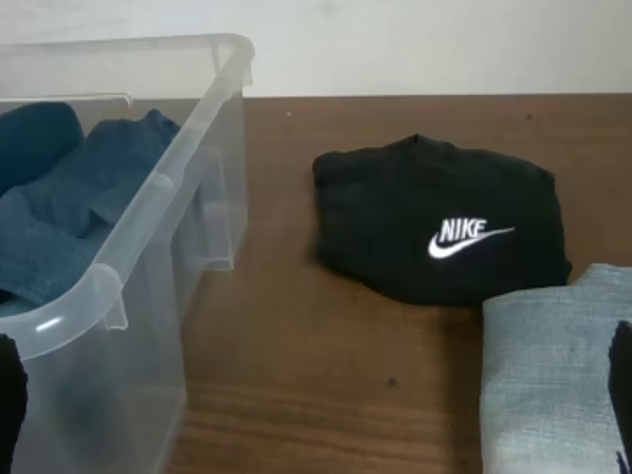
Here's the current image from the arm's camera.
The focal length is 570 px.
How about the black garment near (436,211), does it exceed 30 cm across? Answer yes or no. no
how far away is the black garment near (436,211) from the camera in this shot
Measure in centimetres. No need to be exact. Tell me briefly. 37 cm from the camera.
